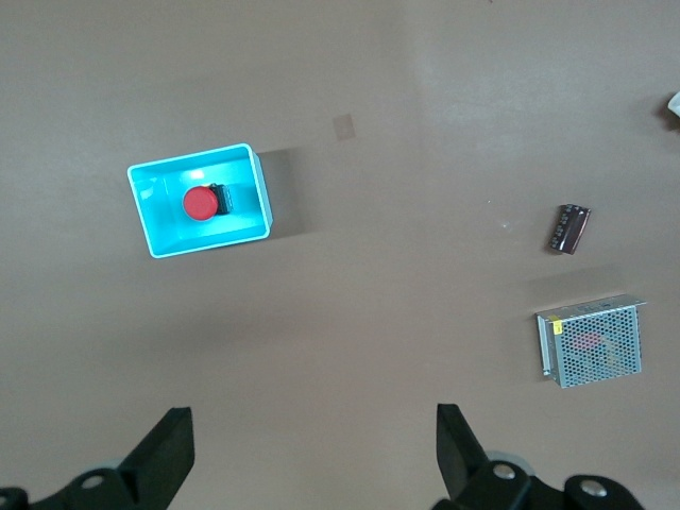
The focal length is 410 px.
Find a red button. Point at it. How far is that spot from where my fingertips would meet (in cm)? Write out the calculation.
Where the fingertips would meet: pixel (317, 415), depth ~ 16.4 cm
Red button: pixel (202, 204), depth ~ 46.2 cm
Forward = object depth - fingertip depth = 46.2 - 16.4 = 29.8 cm
Right of the fingertips ~ -14.8 cm
Down from the fingertips ~ -12.4 cm
Straight-line distance = sqrt(forward**2 + right**2 + down**2) = sqrt(29.8**2 + (-14.8)**2 + (-12.4)**2) = 35.5 cm
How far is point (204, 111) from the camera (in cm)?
51.6
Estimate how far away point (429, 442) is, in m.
0.61
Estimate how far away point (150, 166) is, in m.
0.47
